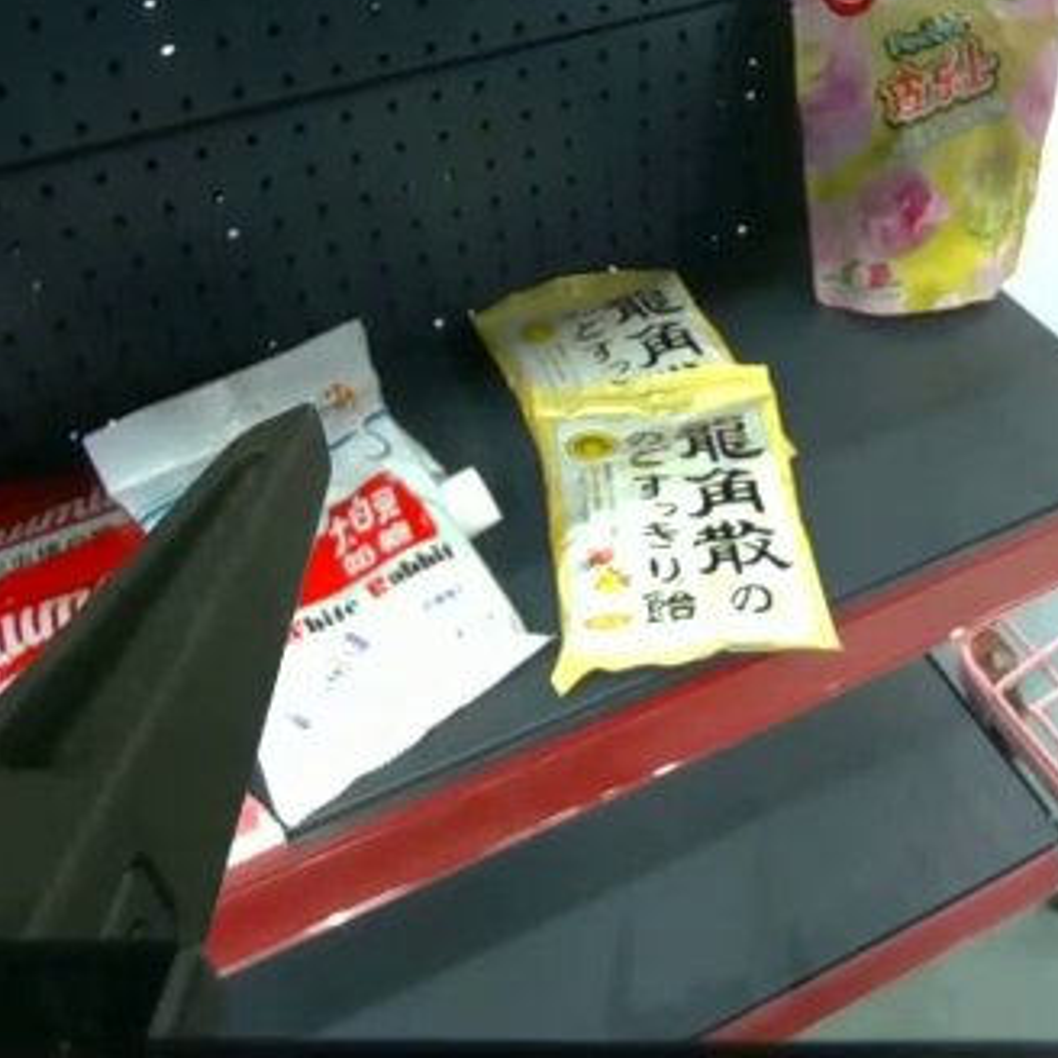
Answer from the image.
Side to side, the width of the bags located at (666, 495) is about 12.3 centimetres.
